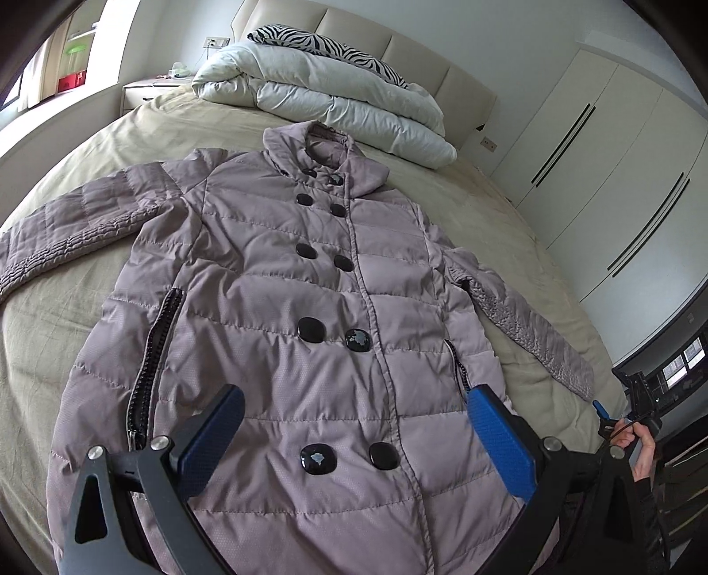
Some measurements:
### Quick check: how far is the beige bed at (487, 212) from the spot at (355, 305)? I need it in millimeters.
809 millimeters

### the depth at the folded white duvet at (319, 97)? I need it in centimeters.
65 centimeters

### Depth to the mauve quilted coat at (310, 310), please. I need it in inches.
10 inches

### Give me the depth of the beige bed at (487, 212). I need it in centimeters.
84 centimeters

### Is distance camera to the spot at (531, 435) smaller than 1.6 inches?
no

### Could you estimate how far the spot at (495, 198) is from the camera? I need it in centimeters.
109 centimeters

